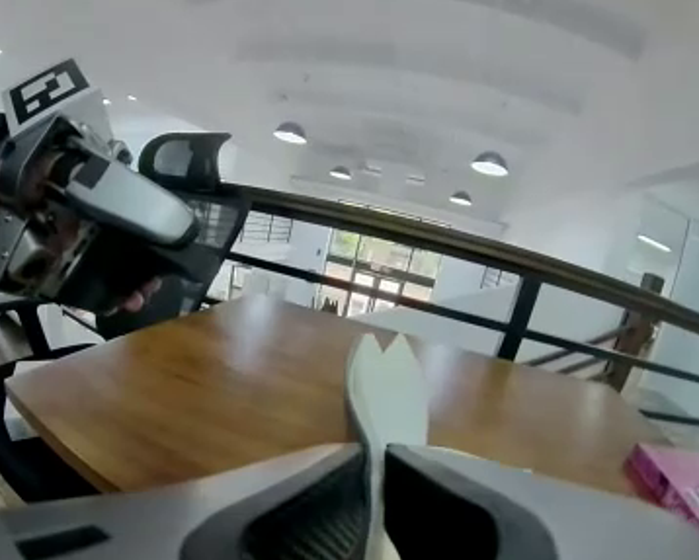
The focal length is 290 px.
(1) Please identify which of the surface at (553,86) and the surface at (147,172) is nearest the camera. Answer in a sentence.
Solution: It looks like the surface at (147,172) is nearer.
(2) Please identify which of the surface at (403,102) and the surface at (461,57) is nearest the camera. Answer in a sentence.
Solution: It looks like the surface at (461,57) is nearer.
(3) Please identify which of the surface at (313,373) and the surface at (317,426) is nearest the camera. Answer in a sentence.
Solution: It looks like the surface at (317,426) is nearer.
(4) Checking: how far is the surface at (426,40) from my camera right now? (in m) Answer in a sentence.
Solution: It's 3.0 m away.
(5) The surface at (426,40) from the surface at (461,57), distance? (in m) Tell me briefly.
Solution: Best guess: 0.5 m.
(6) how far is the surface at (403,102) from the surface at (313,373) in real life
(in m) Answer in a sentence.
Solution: It's about 5.2 m.
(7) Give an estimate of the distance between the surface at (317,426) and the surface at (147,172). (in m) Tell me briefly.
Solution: Straight line: 0.9 m.
